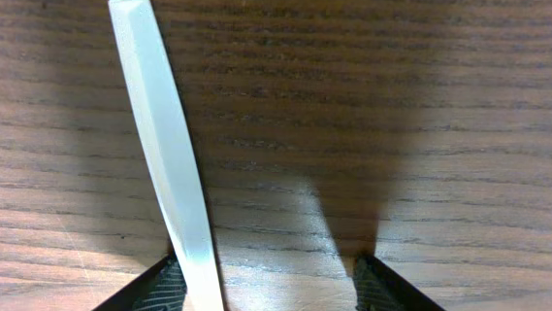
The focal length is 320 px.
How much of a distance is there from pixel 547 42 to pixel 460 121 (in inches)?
0.87

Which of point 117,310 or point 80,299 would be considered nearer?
point 117,310

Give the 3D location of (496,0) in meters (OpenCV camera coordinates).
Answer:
(0.043, -0.031, 0.064)

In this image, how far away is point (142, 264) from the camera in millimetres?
93

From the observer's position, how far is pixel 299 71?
6.9 cm

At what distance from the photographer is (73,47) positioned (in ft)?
0.21

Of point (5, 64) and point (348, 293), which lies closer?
point (5, 64)

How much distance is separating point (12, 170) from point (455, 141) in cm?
11.1

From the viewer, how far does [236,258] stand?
0.09 m

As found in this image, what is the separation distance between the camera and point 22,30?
0.06 metres

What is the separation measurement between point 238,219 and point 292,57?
1.77 inches

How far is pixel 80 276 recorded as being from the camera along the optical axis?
3.74 inches

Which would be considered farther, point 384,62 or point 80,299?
point 80,299

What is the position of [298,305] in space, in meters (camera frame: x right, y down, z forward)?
(0.007, 0.050, 0.104)

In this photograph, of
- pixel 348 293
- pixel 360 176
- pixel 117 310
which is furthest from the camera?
pixel 348 293

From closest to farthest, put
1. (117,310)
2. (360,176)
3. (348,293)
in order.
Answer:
(117,310)
(360,176)
(348,293)

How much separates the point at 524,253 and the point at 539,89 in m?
0.05

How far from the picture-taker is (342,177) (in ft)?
0.27

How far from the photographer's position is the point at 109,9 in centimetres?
6.2

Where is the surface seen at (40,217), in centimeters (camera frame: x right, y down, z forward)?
(-6.5, 1.7, 8.4)

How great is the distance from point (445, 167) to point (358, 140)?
0.081ft

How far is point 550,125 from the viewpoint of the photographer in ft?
0.25

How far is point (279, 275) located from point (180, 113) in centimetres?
5.8
